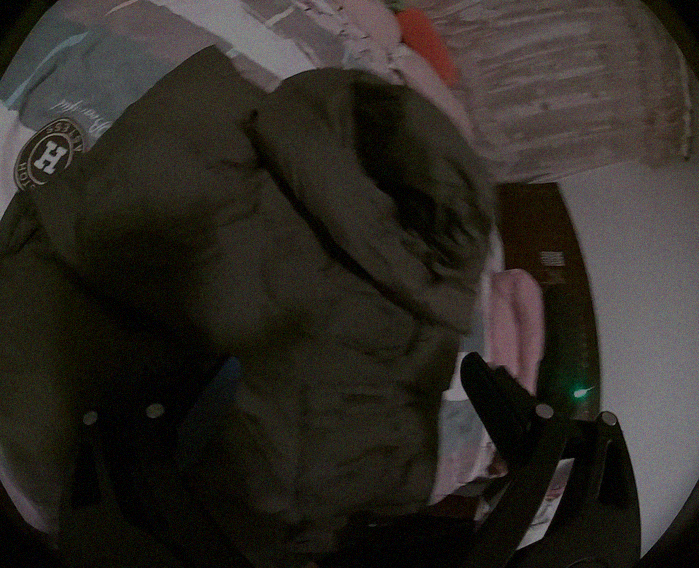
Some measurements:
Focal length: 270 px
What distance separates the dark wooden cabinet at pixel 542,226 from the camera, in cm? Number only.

142.2

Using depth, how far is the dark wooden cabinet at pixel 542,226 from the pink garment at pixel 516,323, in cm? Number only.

95.0

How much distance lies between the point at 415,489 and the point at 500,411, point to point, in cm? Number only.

35.3

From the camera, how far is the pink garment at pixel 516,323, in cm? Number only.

91.4

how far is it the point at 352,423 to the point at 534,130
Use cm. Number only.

182.5

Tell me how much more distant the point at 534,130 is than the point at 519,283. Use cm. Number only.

22.8

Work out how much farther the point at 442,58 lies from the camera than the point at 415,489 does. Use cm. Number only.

62.2

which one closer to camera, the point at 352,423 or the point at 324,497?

point at 324,497

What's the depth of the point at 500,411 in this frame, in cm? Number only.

7.2

